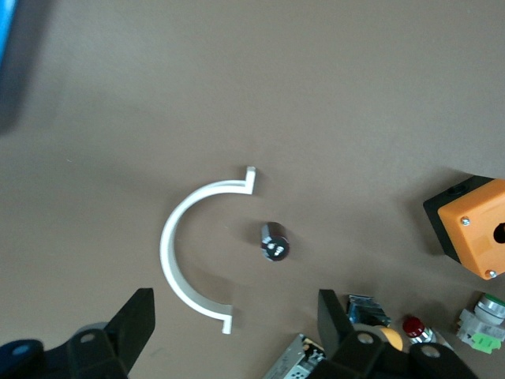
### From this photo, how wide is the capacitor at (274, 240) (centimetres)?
2.7

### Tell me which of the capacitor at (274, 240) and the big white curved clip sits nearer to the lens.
capacitor

